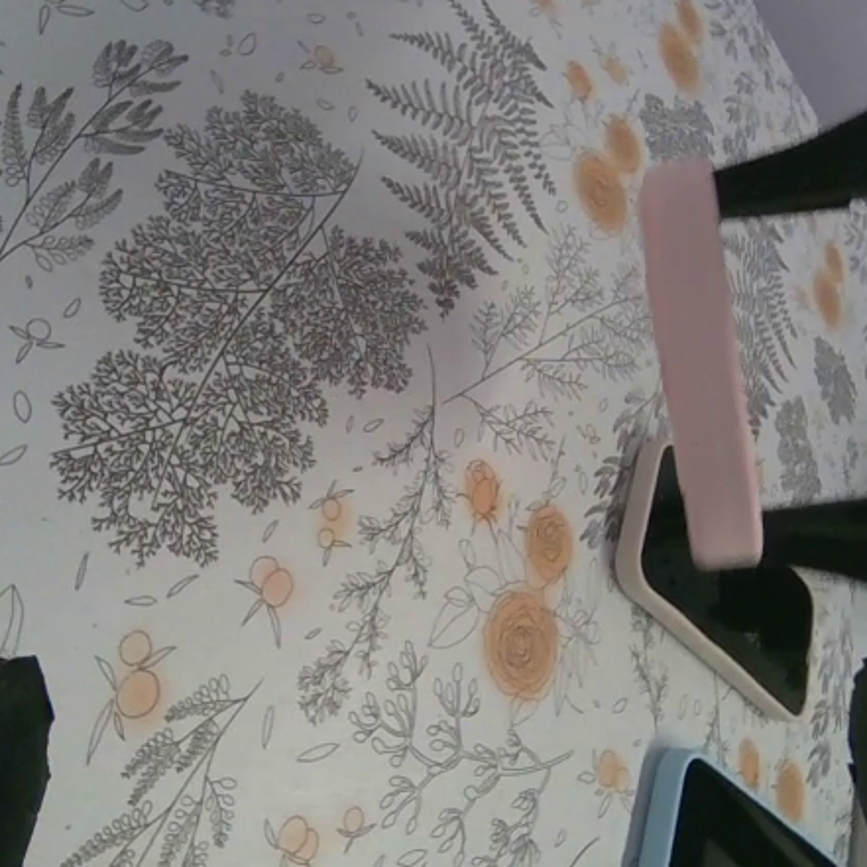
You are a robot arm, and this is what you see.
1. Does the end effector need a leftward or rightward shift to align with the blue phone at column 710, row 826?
right
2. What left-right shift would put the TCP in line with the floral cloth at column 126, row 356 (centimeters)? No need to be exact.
8 centimeters to the left
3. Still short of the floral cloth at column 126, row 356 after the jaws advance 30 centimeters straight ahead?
no
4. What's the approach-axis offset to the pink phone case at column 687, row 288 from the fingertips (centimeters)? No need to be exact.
7 centimeters
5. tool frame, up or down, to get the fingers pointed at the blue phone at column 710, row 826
down
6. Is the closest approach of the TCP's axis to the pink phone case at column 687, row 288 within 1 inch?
no
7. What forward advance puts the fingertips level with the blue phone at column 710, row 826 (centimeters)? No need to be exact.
17 centimeters
